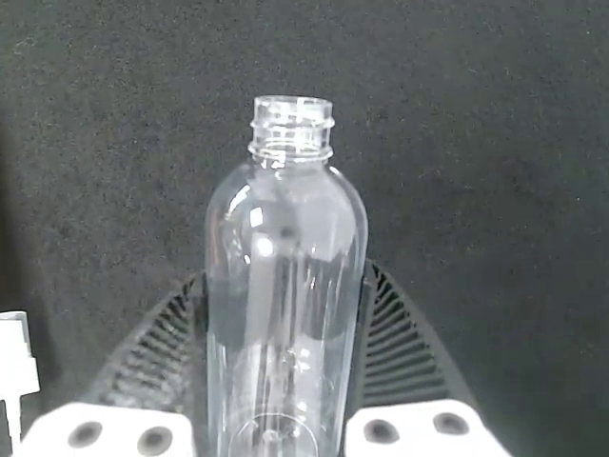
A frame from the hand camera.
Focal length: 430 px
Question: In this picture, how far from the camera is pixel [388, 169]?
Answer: 22.9 cm

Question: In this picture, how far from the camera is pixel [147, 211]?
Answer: 23.3 cm

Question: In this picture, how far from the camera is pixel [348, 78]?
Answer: 23.9 cm

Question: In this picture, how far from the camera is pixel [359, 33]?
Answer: 24.3 cm

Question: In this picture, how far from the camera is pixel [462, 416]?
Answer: 7.7 cm

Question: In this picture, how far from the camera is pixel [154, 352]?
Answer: 9.7 cm

